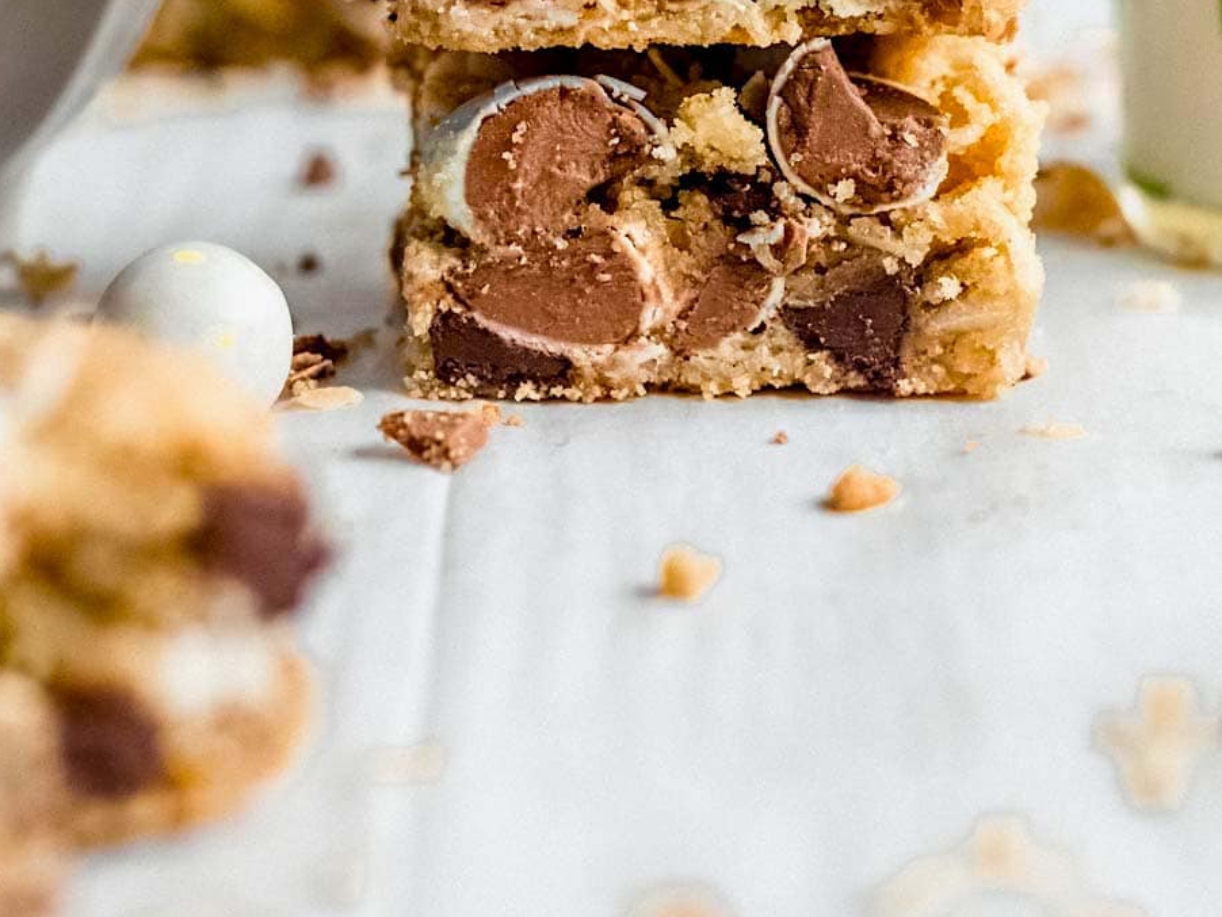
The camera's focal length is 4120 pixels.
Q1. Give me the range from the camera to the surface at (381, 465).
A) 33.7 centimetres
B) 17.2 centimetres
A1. A

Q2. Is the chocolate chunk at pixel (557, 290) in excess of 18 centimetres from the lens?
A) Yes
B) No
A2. A

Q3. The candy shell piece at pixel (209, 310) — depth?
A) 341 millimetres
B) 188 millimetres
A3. A

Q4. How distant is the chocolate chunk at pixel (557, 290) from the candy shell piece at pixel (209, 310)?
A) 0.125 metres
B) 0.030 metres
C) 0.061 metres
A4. B

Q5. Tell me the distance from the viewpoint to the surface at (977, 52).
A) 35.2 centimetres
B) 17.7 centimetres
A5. A

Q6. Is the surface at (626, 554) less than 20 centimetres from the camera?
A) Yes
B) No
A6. B

